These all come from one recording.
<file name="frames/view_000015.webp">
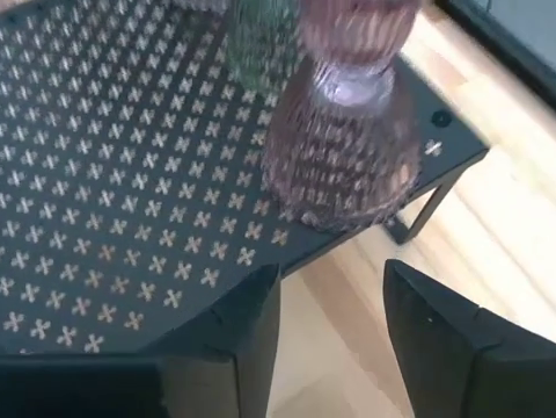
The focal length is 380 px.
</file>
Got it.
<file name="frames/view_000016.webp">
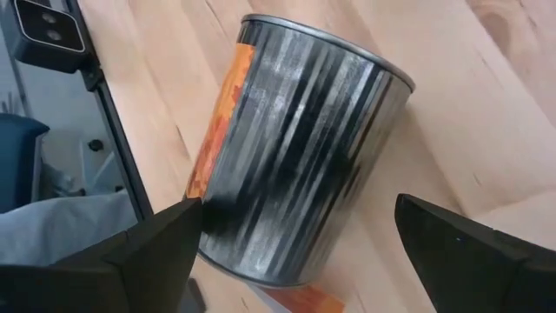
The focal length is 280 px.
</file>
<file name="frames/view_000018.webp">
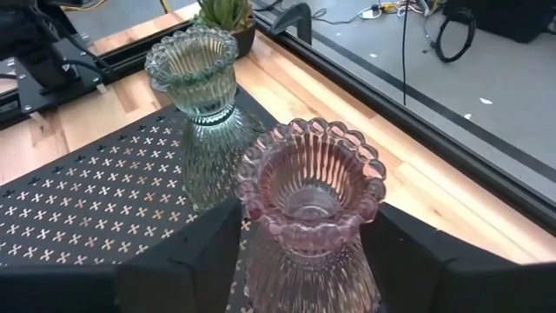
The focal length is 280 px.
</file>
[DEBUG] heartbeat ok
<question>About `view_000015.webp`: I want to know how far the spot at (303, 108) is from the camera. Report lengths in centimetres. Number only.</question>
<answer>13.8</answer>
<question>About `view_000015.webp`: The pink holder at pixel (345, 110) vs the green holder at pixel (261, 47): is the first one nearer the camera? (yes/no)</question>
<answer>Yes</answer>
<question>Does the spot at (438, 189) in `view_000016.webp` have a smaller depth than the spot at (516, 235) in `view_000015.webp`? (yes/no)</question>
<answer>Yes</answer>
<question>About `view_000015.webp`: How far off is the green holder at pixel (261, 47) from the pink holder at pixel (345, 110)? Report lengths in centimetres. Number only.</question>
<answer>6.6</answer>
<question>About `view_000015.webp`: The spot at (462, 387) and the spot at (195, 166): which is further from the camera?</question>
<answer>spot at (195, 166)</answer>
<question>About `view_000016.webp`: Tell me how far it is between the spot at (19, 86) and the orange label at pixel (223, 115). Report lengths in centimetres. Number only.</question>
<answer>254.0</answer>
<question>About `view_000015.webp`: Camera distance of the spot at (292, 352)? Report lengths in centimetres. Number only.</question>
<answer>26.5</answer>
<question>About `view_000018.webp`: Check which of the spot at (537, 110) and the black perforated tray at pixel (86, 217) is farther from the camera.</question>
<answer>spot at (537, 110)</answer>
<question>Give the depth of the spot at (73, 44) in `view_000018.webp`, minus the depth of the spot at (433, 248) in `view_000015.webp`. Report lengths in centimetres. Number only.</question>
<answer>23.2</answer>
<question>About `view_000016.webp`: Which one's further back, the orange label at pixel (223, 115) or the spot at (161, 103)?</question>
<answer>spot at (161, 103)</answer>
